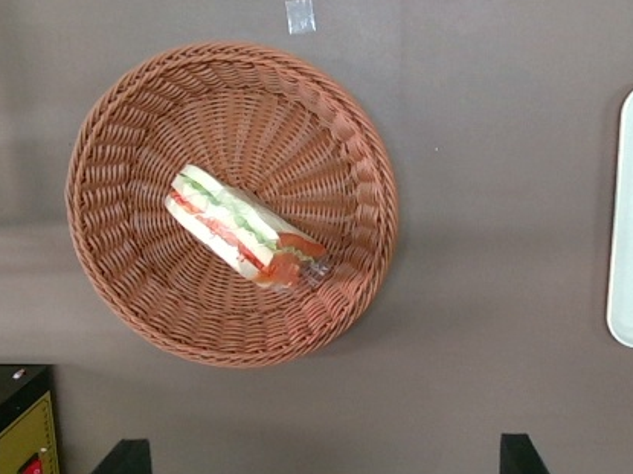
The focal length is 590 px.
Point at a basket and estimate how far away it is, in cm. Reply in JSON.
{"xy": [124, 267], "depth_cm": 56.1}
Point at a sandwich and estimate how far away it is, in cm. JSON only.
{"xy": [243, 226], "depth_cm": 48.3}
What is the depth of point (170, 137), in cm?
55.5
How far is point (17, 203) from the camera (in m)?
0.58
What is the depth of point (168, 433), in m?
0.63
